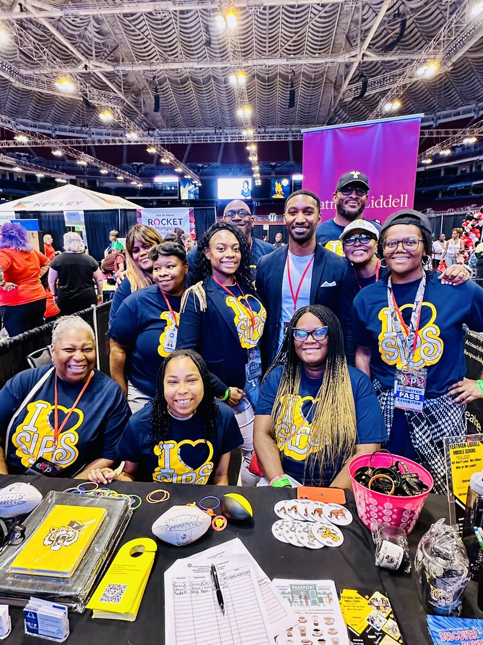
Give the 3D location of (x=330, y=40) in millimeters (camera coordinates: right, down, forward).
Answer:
(1816, -5767, 7695)

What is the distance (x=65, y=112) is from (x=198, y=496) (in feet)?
52.3

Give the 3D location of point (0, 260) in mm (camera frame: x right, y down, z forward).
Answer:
(-2362, -603, 3693)

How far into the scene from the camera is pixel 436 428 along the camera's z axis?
1.68 metres

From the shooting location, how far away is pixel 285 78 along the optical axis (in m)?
10.1

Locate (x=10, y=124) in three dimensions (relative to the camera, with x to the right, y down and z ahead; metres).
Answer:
(-7.93, -6.79, 12.92)

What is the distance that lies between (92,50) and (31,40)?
1160 mm

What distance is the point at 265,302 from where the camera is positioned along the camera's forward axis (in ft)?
7.43

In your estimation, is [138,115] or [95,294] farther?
[138,115]

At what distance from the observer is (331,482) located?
1487 mm

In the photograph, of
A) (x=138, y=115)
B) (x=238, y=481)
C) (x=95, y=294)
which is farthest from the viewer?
(x=138, y=115)

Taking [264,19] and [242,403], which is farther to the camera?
[264,19]

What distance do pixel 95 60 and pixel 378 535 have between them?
34.1 ft

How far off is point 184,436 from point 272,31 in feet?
28.0

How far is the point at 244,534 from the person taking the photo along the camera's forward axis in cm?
106

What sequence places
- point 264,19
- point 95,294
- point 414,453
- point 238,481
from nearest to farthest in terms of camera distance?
point 414,453 < point 238,481 < point 95,294 < point 264,19

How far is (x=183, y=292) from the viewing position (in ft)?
7.29

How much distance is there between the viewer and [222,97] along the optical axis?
454 inches

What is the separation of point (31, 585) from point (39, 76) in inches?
446

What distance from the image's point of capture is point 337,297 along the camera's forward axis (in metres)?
2.23

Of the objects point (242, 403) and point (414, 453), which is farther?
point (242, 403)

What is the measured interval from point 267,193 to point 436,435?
21.3 meters

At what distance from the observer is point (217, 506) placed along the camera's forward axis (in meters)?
1.17
